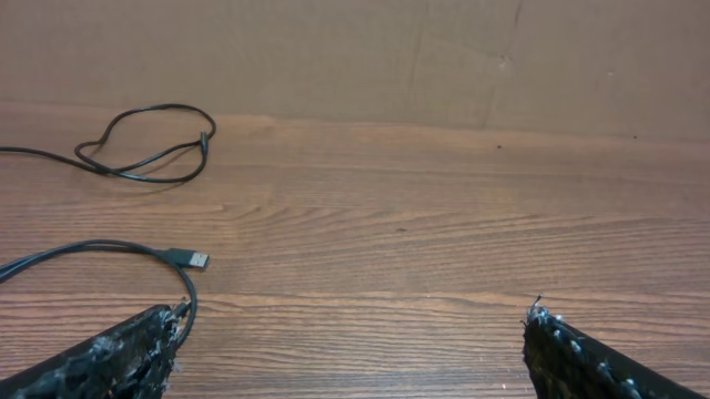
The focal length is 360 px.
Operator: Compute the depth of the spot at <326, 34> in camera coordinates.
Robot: Roughly 54.4 cm.
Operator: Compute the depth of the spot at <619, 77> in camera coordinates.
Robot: Roughly 61.6 cm.
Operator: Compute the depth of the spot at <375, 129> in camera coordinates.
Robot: Roughly 59.8 cm.
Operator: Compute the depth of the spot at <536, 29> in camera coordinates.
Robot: Roughly 56.4 cm.
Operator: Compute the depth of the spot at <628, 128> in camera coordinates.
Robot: Roughly 67.0 cm.
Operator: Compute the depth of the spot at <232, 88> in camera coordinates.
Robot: Roughly 57.6 cm.
